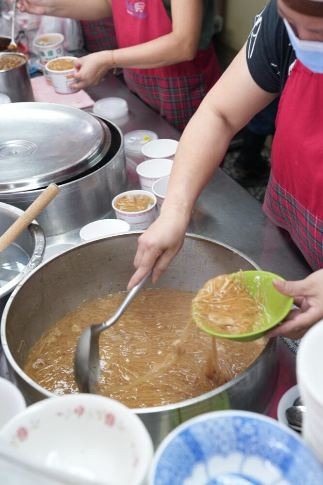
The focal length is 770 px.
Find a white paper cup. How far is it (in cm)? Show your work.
Position in the image: (103, 229)
Edges: (79, 234), (128, 224)
Size in pixels = √((128 − 79)² + (234 − 224)²) = 50 px
True size ≈ 10.8 cm
Distance from the camera = focal length × true size ÷ size in pixels = 770 × 10.8 ÷ 50 = 166.3 cm
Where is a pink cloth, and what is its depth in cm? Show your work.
Position in the image: (57, 98)
Edges: (32, 87), (92, 105)
Size in pixels = √((92 − 32)² + (105 − 87)²) = 63 px
True size ≈ 19.1 cm
Distance from the camera = focal length × true size ÷ size in pixels = 770 × 19.1 ÷ 63 = 233.4 cm
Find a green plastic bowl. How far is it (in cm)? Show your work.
Position in the image: (266, 299)
Edges: (218, 336), (284, 280)
Size in pixels = √((284 − 218)² + (336 − 280)²) = 87 px
True size ≈ 14.4 cm
Distance from the camera = focal length × true size ÷ size in pixels = 770 × 14.4 ÷ 87 = 127.4 cm
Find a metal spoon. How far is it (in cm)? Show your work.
Position in the image: (91, 346)
Edges: (77, 383), (151, 270)
Size in pixels = √((151 − 77)² + (383 − 270)²) = 135 px
True size ≈ 22.9 cm
Distance from the camera = focal length × true size ÷ size in pixels = 770 × 22.9 ÷ 135 = 130.6 cm
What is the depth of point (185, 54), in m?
2.20
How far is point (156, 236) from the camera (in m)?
1.42
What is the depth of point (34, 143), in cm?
185.9
